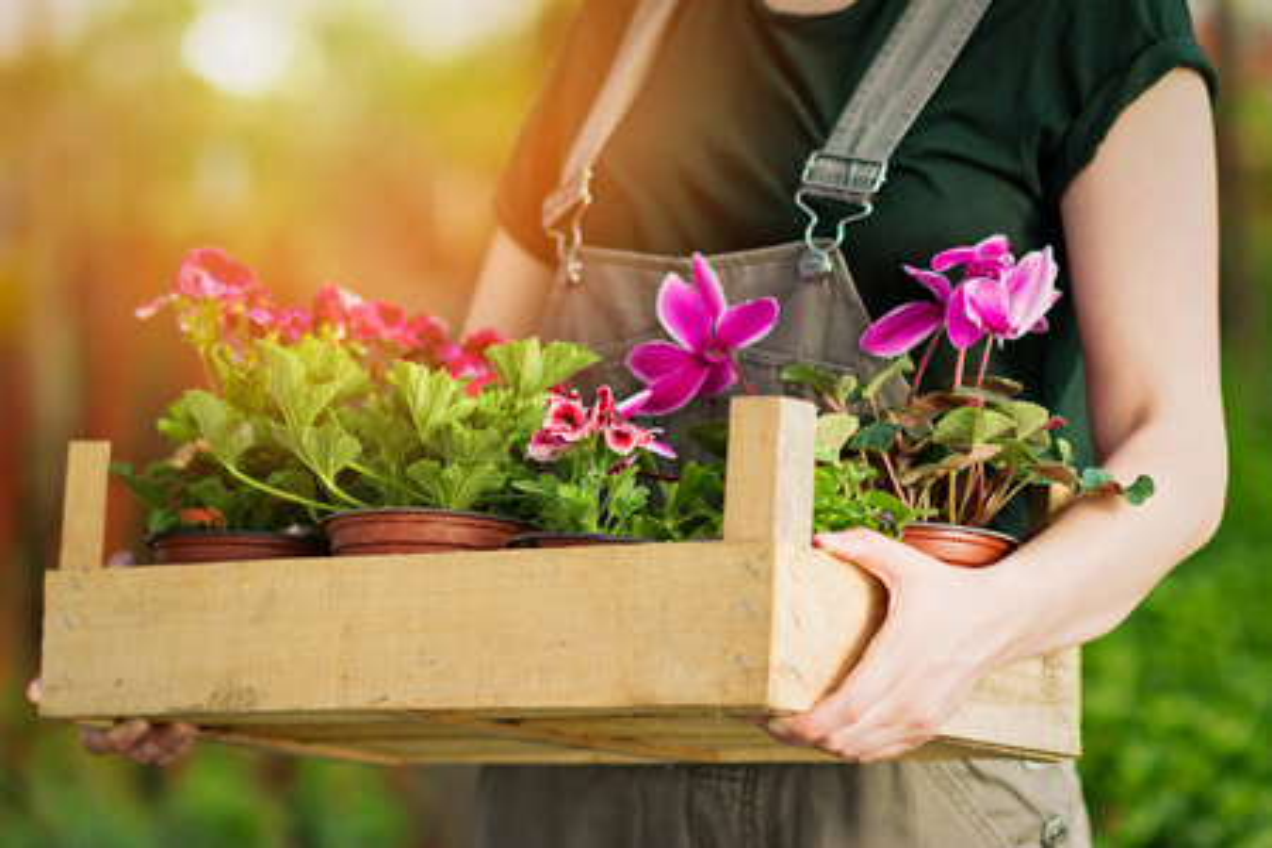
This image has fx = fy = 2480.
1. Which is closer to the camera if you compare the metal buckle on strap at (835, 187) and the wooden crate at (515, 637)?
The wooden crate.
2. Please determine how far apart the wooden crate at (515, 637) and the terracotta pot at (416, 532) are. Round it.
About 11 cm.
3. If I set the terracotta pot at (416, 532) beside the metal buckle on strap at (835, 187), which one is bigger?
The terracotta pot.
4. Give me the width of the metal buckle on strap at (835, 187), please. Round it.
About 5 cm.
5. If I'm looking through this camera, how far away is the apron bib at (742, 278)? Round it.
About 167 cm.
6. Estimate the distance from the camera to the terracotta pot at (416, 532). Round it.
About 146 cm.
